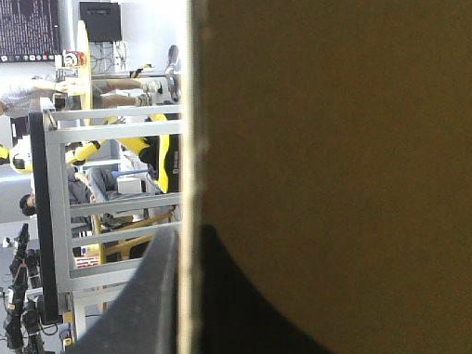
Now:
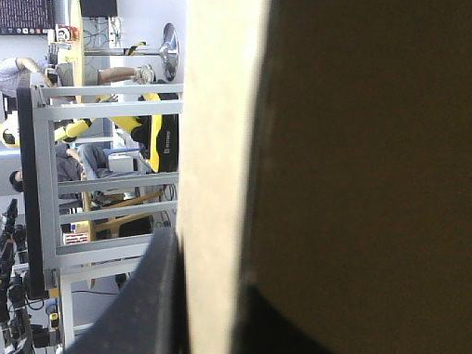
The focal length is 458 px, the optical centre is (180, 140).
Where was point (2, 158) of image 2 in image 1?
[11, 184]
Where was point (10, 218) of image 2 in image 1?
[22, 243]
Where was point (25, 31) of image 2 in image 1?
[32, 57]
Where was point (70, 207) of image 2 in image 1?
[80, 231]
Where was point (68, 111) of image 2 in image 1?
[77, 134]
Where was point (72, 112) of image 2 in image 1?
[82, 135]
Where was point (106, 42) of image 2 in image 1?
[111, 66]
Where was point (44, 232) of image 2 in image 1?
[57, 255]
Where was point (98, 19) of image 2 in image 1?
[103, 43]
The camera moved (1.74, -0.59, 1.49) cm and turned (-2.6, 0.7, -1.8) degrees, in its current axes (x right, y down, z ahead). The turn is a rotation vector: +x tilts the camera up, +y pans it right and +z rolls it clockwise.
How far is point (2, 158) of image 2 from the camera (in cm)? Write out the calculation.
Match in image 1: (11, 184)
Lens distortion: small
With the camera's turn undone = (11, 184) rotated by (2.6, -0.7, 1.8) degrees = (4, 158)
Parallax in x = 4 - 2 = 2 px, too small to triangulate
Estimated depth ≈ 568.1 cm
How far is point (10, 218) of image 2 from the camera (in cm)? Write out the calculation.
Match in image 1: (22, 243)
Lens distortion: small
With the camera's turn undone = (22, 243) rotated by (2.6, -0.7, 1.8) degrees = (14, 217)
Parallax in x = 14 - 10 = 4 px, too small to triangulate
Estimated depth ≈ 239.4 cm
